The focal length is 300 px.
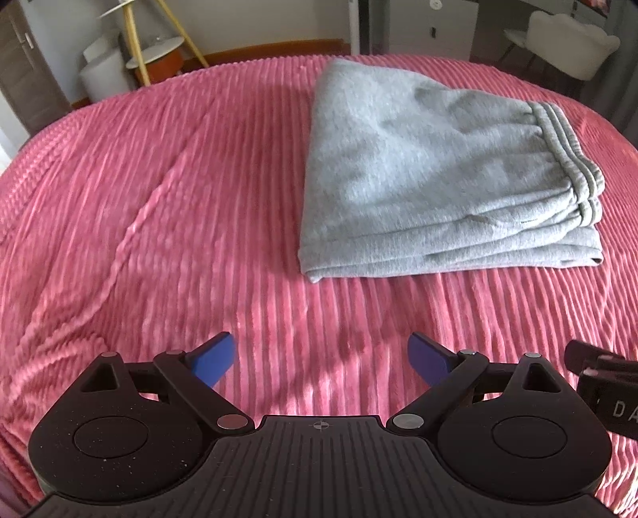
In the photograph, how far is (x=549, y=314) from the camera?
0.710 feet

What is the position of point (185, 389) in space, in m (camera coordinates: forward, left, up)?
(0.073, 0.038, -0.034)

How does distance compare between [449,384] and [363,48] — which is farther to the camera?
[363,48]

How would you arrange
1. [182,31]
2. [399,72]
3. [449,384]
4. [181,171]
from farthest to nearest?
[182,31] → [181,171] → [399,72] → [449,384]

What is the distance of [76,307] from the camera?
264mm

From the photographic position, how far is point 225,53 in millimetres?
1417

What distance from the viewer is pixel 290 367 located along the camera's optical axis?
0.742 ft

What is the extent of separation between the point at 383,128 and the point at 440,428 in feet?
0.851

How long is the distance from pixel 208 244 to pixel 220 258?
23 mm

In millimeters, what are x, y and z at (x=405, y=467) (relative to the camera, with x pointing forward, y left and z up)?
(48, -17, -39)

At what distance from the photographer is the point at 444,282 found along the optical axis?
24.5 centimetres

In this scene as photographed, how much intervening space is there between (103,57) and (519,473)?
1999 millimetres

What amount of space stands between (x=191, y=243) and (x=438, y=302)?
0.790ft

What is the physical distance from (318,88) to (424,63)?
285 millimetres

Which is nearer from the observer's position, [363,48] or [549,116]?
[549,116]

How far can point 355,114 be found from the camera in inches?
9.62

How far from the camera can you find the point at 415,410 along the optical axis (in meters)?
0.067

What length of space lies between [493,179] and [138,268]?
365 mm

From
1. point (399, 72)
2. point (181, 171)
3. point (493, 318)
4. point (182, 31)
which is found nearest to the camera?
point (493, 318)

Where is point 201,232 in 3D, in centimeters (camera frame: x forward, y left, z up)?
(29.1, 12.3, 3.6)

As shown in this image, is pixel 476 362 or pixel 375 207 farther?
pixel 375 207

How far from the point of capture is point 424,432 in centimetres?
6.0

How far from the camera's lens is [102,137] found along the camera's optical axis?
414 mm
